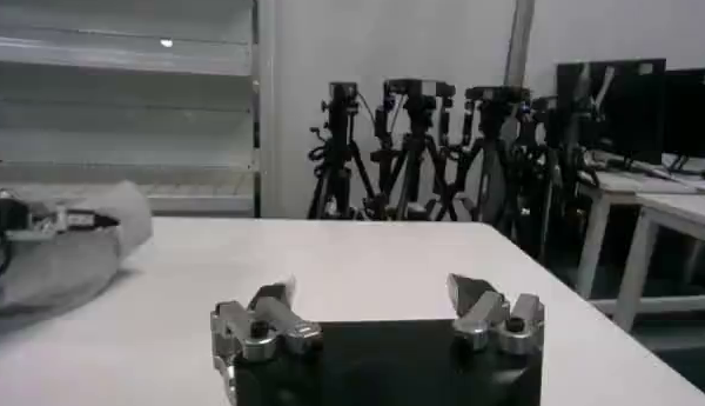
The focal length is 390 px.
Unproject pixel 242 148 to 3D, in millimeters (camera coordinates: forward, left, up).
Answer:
(1443, 402, 197)

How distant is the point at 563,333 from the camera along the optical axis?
0.44 meters

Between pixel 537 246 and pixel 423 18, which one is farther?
pixel 423 18

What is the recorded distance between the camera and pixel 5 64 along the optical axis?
1270 millimetres

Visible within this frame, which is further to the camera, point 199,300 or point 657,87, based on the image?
point 657,87

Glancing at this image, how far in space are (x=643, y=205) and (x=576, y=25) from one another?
104.5 cm

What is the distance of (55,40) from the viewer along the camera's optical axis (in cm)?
128.9

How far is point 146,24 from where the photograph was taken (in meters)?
1.32

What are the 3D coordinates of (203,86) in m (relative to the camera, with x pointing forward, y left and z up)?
(1.369, 0.517, 0.404)

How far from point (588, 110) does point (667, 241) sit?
3.853 ft

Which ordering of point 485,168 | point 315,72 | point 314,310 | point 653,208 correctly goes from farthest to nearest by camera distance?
point 315,72
point 485,168
point 653,208
point 314,310

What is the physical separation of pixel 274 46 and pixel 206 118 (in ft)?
1.32

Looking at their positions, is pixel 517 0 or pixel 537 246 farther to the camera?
pixel 517 0

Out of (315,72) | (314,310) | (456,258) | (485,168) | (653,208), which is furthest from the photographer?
(315,72)

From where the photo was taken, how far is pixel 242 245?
64.0 cm

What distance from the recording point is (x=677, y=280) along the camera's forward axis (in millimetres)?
1914

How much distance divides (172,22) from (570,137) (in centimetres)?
143.8

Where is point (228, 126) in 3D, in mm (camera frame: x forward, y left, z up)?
(1415, 445, 274)

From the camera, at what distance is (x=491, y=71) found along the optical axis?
1751 mm

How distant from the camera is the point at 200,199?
43.31 inches

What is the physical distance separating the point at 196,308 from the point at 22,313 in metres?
0.18

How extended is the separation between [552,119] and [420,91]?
52.1 cm

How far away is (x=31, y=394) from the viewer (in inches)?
13.13
